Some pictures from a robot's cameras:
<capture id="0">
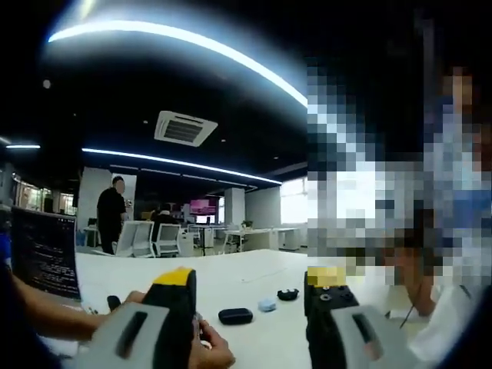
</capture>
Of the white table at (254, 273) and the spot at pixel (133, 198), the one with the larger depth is the spot at pixel (133, 198).
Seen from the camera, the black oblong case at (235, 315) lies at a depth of 34 centimetres.
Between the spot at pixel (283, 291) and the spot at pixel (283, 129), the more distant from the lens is the spot at pixel (283, 129).
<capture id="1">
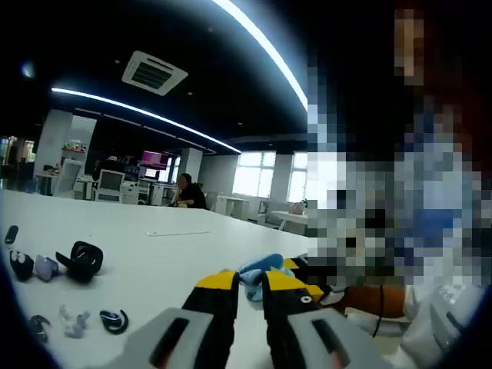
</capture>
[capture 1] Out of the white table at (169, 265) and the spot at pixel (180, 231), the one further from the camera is the spot at pixel (180, 231).
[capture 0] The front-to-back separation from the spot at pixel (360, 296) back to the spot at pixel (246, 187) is 642 centimetres.
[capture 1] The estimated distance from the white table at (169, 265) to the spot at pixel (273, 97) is 297 centimetres.
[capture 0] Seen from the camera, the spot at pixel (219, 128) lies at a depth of 271 centimetres.
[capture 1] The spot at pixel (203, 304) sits 7 centimetres from the camera.
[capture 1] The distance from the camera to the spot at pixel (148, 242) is 41 centimetres.
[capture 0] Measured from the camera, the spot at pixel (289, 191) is 575 centimetres away.
